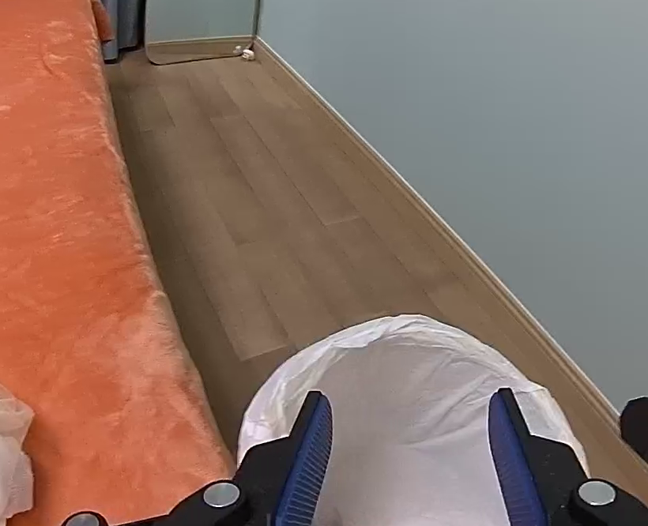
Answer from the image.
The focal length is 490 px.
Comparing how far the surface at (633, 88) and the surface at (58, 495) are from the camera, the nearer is the surface at (58, 495).
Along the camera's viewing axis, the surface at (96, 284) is 40.4 centimeters out.
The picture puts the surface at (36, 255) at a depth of 40.9 centimeters.
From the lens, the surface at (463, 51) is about 103.7 centimeters away.
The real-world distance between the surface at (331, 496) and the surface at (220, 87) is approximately 159.9 centimeters.
